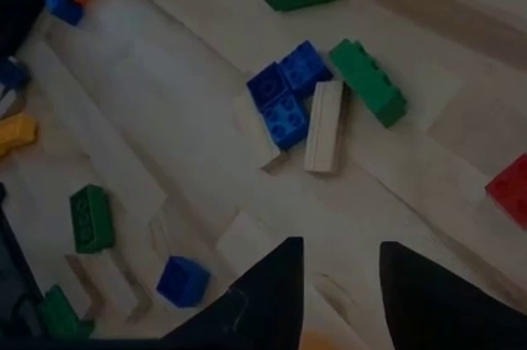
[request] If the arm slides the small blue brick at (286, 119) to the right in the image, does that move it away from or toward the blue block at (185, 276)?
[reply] away from
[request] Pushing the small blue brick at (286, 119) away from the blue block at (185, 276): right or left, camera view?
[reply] right
